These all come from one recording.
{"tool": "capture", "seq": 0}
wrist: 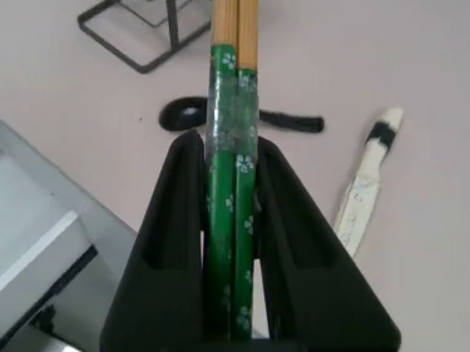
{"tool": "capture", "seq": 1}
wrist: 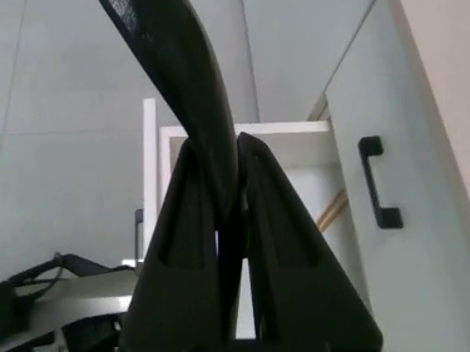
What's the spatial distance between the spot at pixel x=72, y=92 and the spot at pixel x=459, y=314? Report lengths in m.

1.117 m

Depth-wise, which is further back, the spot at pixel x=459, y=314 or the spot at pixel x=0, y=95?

the spot at pixel x=0, y=95

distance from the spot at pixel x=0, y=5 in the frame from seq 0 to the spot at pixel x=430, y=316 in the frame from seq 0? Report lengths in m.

0.563 m

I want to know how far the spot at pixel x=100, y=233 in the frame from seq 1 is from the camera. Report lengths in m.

1.020 m

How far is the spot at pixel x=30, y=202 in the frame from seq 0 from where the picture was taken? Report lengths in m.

0.768 m

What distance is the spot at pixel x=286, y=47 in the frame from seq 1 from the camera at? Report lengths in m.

0.792 m

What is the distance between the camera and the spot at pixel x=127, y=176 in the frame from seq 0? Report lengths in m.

0.371 m

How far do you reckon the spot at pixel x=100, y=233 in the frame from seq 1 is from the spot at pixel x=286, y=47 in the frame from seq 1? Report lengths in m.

0.643 m

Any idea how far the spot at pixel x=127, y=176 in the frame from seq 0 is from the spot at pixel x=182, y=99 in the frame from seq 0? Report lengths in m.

0.094 m

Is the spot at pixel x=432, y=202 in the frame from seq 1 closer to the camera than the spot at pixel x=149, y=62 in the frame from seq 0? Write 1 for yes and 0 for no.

1

